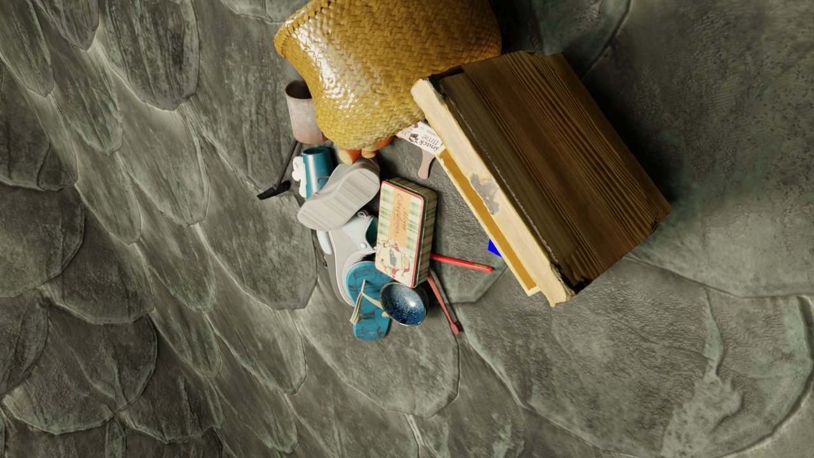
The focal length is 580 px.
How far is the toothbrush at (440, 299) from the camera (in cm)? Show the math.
Edge pixels: (428, 272), (459, 333)
Real size parallel to the image plane ≈ 14.3 cm
Apparent size = √((459 − 428)² + (333 − 272)²) = 68 px
Distance = focal length × real size ÷ apparent size = 580 × 14.3 ÷ 68 = 122.0 cm
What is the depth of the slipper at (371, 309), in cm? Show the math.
Edge pixels: (369, 260), (369, 340)
Real size parallel to the image plane ≈ 18.2 cm
Apparent size = 340 − 260 = 80 px
Distance = focal length × real size ÷ apparent size = 580 × 18.2 ÷ 80 = 131.9 cm
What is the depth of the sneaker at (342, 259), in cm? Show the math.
Edge pixels: (353, 216), (352, 305)
Real size parallel to the image plane ≈ 20.2 cm
Apparent size = √((353 − 352)² + (305 − 216)²) = 89 px
Distance = focal length × real size ÷ apparent size = 580 × 20.2 ÷ 89 = 131.6 cm
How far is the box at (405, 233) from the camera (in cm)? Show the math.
Edge pixels: (410, 181), (398, 281)
Real size parallel to the image plane ≈ 20.3 cm
Apparent size = √((410 − 398)² + (281 − 181)²) = 101 px
Distance = focal length × real size ÷ apparent size = 580 × 20.3 ÷ 101 = 116.6 cm
